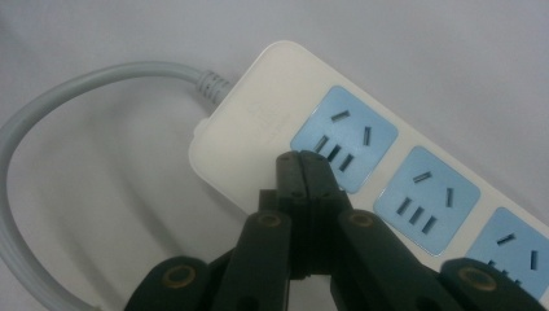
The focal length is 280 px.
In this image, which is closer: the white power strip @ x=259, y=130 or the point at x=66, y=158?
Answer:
the white power strip @ x=259, y=130
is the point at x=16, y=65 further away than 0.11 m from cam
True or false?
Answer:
true
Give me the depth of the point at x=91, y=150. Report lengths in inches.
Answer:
approx. 5.6 in
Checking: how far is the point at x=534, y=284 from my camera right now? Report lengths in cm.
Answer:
approx. 11.3 cm
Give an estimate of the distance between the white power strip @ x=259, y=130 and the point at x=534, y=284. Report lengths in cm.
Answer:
approx. 12.7 cm
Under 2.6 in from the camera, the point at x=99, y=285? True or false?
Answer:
false
